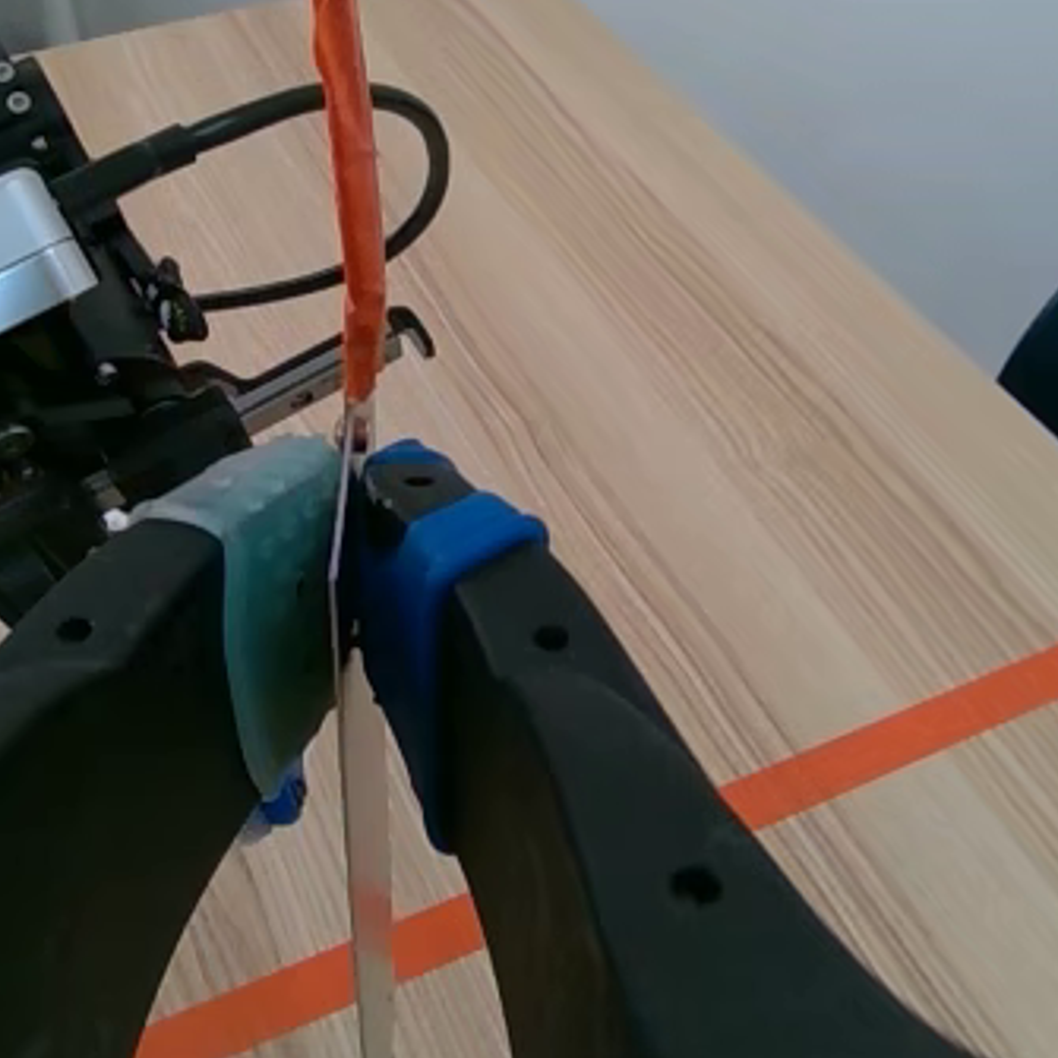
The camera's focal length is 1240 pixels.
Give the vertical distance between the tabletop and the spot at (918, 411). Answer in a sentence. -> The spot at (918, 411) is 0.0 cm above the tabletop.
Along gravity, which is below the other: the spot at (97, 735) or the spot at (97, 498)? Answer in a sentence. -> Of the spot at (97, 735) and the spot at (97, 498), the spot at (97, 498) is lower.
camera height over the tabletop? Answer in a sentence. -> The camera is 40.4 cm above the tabletop.
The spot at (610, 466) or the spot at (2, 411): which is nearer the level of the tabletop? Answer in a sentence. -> The one that's lower is the spot at (610, 466).
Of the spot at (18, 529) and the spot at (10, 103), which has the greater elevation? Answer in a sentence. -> Of the spot at (18, 529) and the spot at (10, 103), the spot at (10, 103) is higher.
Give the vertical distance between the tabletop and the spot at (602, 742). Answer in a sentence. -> Measured up from the tabletop, the spot at (602, 742) is at 33.6 cm.
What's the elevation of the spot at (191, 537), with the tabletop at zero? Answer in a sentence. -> Measured up from the tabletop, the spot at (191, 537) is at 32.8 cm.
